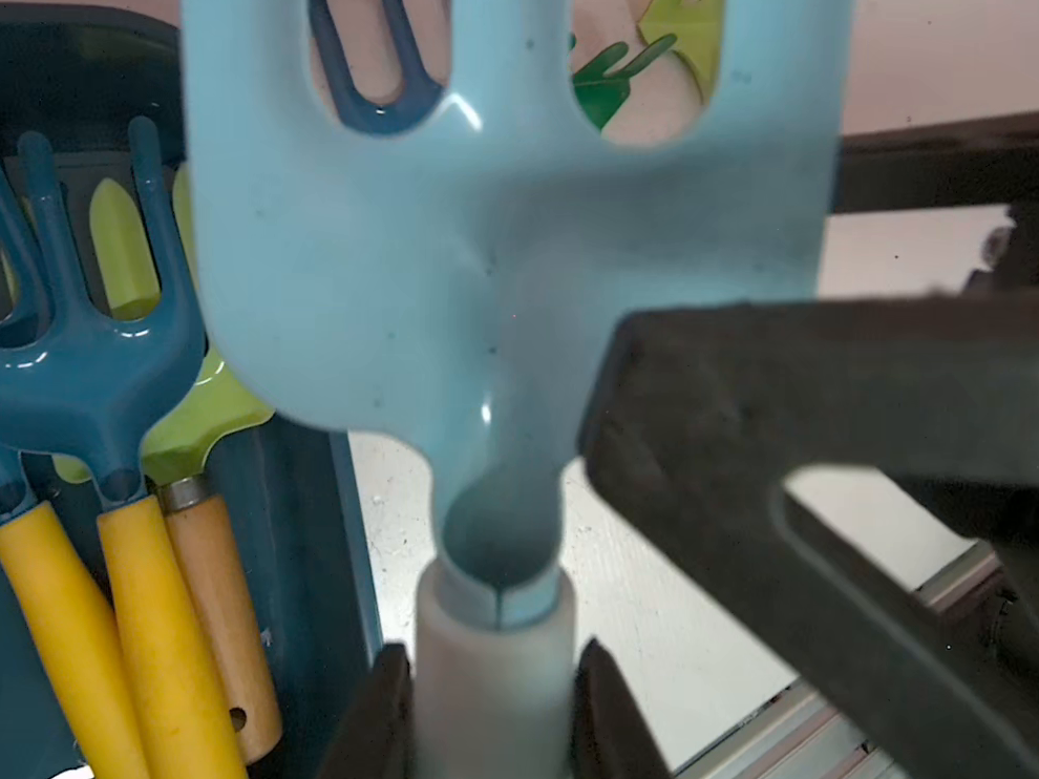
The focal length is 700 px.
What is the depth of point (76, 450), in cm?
21.5
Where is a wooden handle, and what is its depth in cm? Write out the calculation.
Location: (199, 527)
Opposite edges: (193, 506), (272, 746)
Size in the image = sqrt((272 - 193)^2 + (746 - 506)^2) = 253 px
Real size ≈ 7.8 cm
Depth = focal length * real size / size in the image = 700 * 7.8 / 253 = 21.6 cm
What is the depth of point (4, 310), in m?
0.227
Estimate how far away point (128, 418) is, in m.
0.220
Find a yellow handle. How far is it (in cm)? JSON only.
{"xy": [66, 610], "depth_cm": 21.1}
